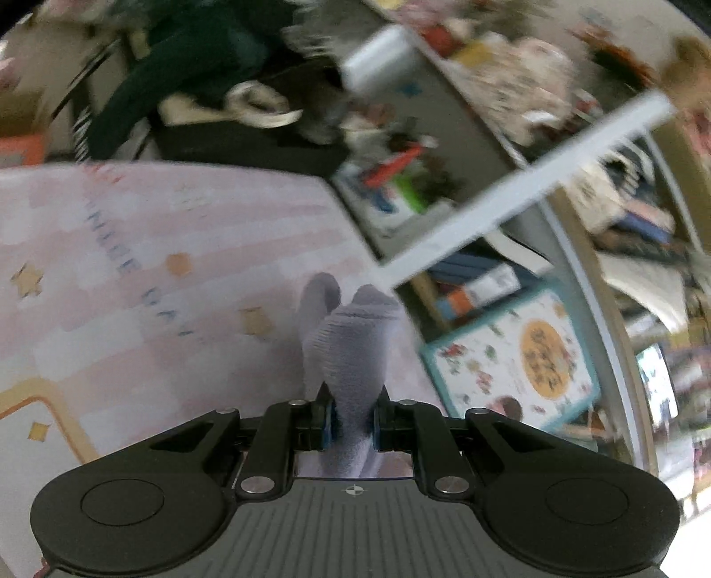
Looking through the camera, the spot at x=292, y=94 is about 16in away.
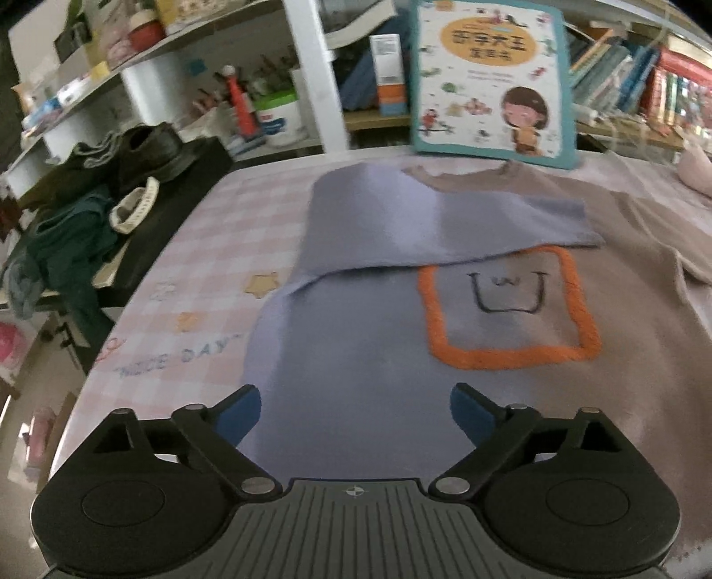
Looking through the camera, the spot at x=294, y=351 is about 9in away.
